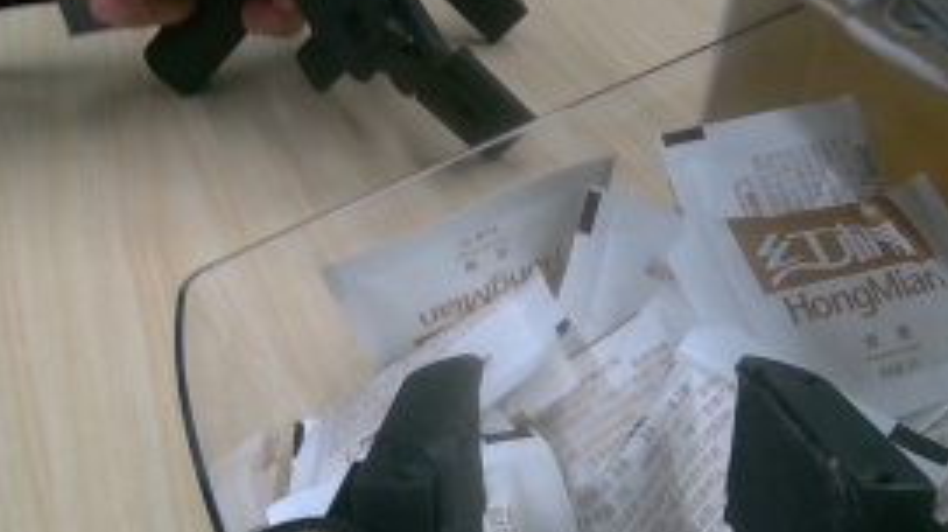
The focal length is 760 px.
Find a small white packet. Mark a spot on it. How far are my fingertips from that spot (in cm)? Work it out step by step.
Where the fingertips would meet: pixel (597, 408), depth ~ 11.2 cm
Small white packet: pixel (421, 281), depth ~ 16.6 cm
Forward = object depth - fingertip depth = 16.6 - 11.2 = 5.4 cm
Right of the fingertips ~ -3.4 cm
Down from the fingertips ~ -2.4 cm
Straight-line distance = sqrt(forward**2 + right**2 + down**2) = sqrt(5.4**2 + (-3.4)**2 + (-2.4)**2) = 6.8 cm
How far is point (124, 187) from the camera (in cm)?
25.1
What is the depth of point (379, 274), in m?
0.160
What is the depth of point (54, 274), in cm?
22.3
